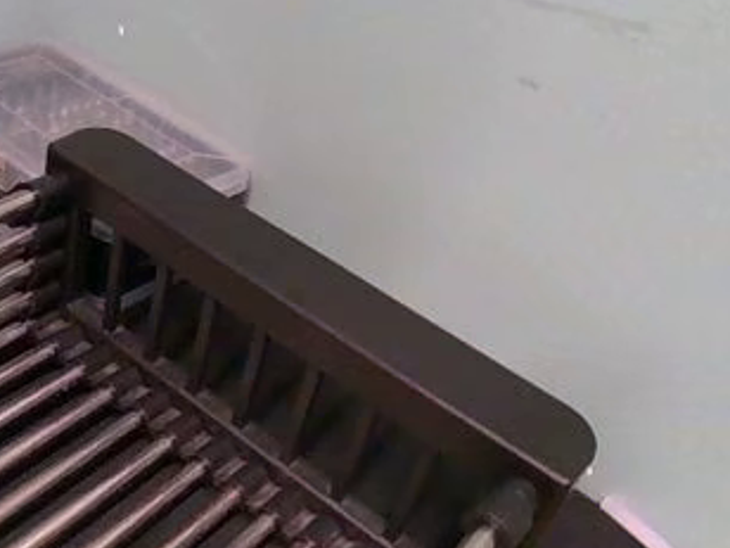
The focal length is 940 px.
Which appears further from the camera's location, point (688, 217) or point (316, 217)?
point (316, 217)

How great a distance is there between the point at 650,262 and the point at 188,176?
16.4 centimetres

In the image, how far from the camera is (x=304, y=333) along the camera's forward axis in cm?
29.5

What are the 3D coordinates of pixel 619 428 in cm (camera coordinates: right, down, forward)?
(9.4, 5.9, 36.9)

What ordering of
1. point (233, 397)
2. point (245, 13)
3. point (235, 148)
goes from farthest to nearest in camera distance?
point (235, 148), point (245, 13), point (233, 397)

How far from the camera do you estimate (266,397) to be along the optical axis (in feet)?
1.103

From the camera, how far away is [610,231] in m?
0.342

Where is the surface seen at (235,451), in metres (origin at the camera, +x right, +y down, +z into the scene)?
(-0.048, 0.065, 0.337)

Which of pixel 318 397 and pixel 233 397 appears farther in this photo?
pixel 233 397

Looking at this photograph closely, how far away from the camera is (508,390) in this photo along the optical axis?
11.26 inches

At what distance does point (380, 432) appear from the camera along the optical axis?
12.05 inches

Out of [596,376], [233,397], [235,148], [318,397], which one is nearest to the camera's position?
[318,397]

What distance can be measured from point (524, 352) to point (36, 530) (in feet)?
0.655

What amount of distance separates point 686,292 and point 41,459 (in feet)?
0.754

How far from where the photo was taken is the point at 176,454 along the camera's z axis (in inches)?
13.11

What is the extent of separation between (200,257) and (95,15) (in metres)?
0.215

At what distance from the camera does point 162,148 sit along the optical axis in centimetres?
42.3

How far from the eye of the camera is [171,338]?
0.354 metres

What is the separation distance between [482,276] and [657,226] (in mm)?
73

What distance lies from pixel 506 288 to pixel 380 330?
97 millimetres

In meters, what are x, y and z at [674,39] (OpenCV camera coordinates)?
(0.093, -0.072, 0.307)

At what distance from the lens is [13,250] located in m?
0.330

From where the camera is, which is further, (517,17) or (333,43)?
(333,43)
